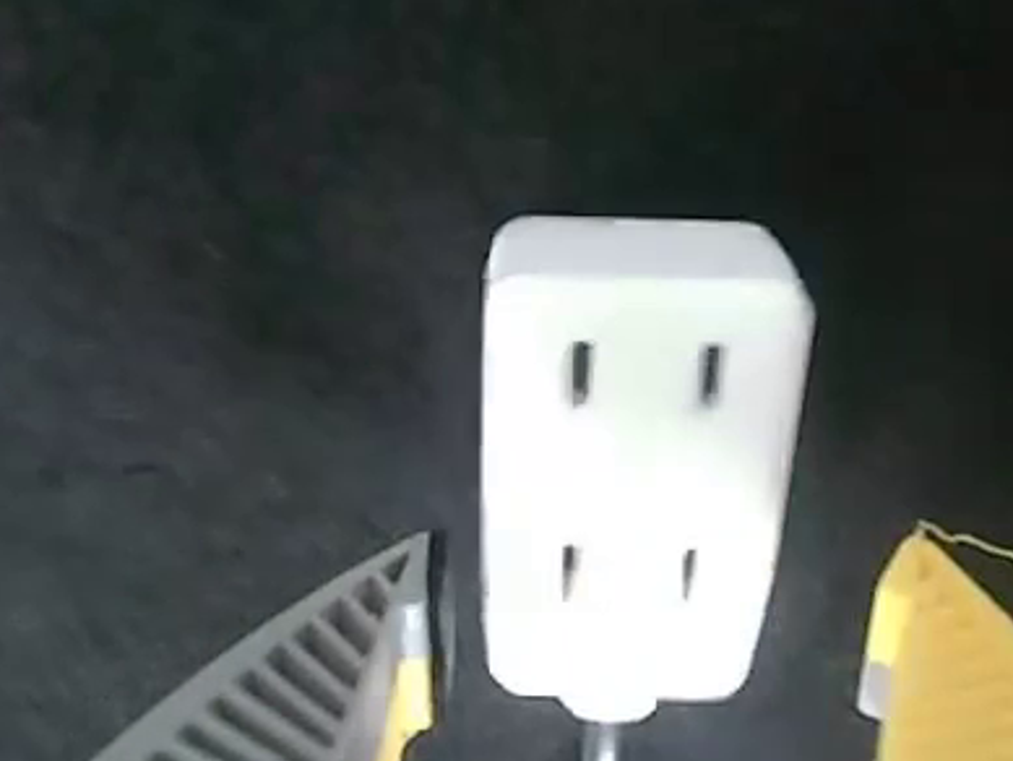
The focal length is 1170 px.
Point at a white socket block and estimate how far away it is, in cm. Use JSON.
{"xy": [644, 340], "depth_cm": 10.8}
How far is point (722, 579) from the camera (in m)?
0.118
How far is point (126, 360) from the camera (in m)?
0.153
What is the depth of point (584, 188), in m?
0.139
